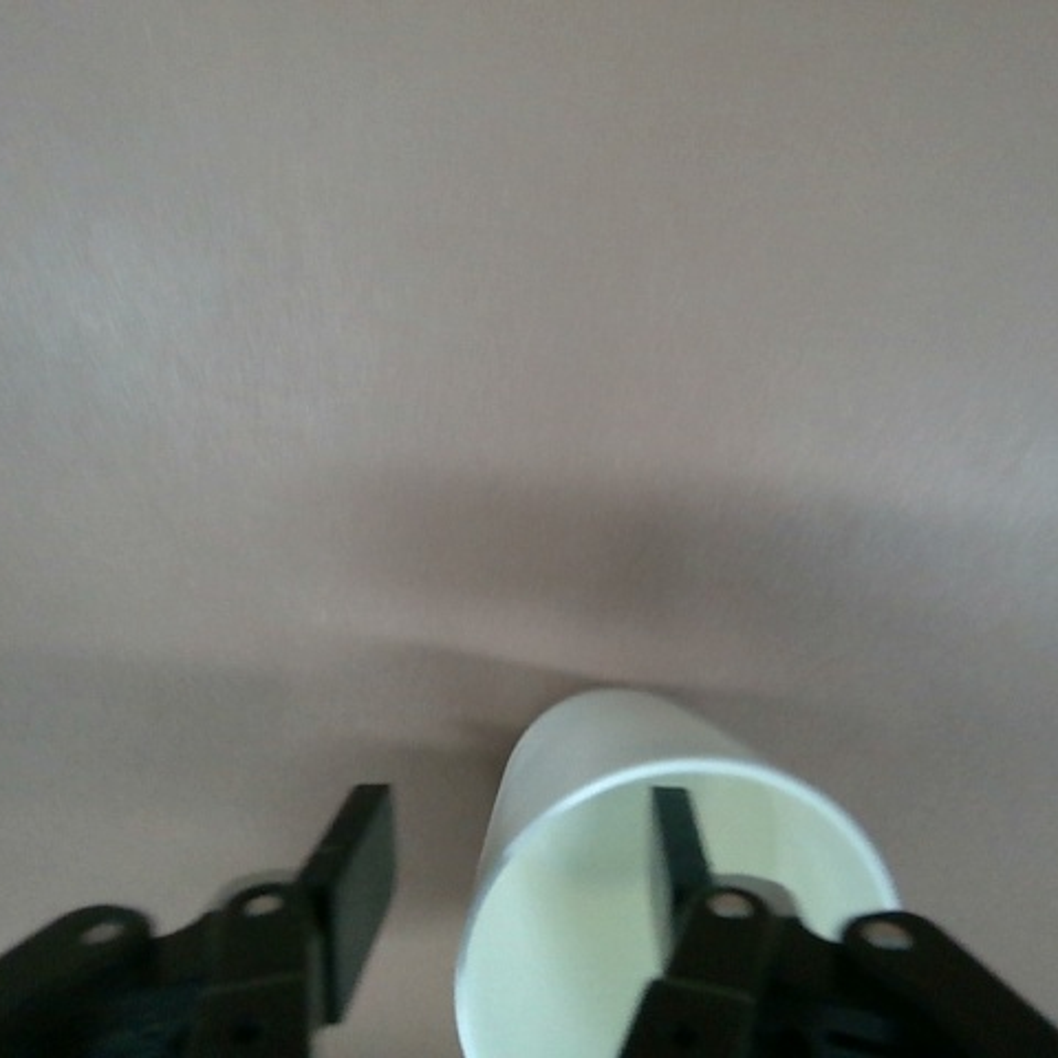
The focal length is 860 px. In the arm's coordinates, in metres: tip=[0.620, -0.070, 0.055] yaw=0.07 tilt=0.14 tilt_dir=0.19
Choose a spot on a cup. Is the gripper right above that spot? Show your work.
Cup: at (560, 948)
Going straight down, the gripper lands at: (504, 780)
Gap right in the picture ≈ 0.011 m
Gap up in the picture ≈ -0.038 m
Picture right, in the arm's axes = (cos(yaw), sin(yaw)) = (cos(0.07), sin(0.07)) = (0.998, 0.070)
Picture up, in the arm's axes = (-sin(yaw), cos(yaw)) = (-0.070, 0.998)
Move = gap right × picture right + gap up × picture up = 0.011 × (0.998, 0.070) + (-0.038) × (-0.070, 0.998) = (0.014, -0.037) m
Goal = tip + move = (0.620, -0.070) + (0.014, -0.037) = (0.634, -0.107) m
Distance to move = √(0.014² + (-0.037)²) = 0.040 m
Lined up (within 0.02 m)? 0.040 ≥ 0.02, so no
